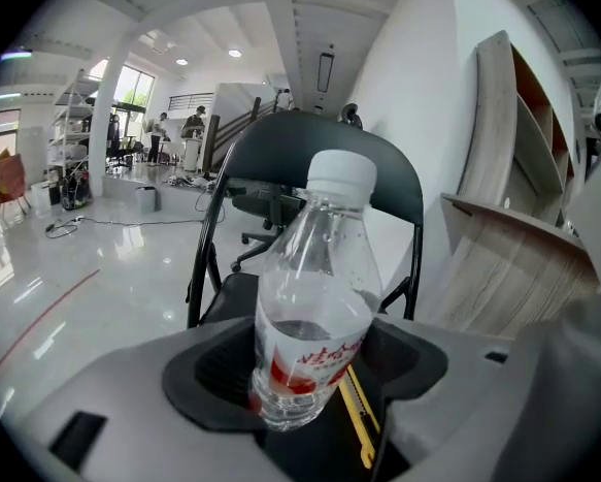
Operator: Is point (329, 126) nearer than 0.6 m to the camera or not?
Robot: Yes.
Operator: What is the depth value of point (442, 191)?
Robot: Roughly 0.301 m.
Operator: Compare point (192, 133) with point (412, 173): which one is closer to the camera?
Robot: Point (412, 173).
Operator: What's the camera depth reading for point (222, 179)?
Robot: Roughly 0.238 m.
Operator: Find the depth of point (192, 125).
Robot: Roughly 2.574 m.
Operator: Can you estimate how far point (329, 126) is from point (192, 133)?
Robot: Roughly 3.945 m.
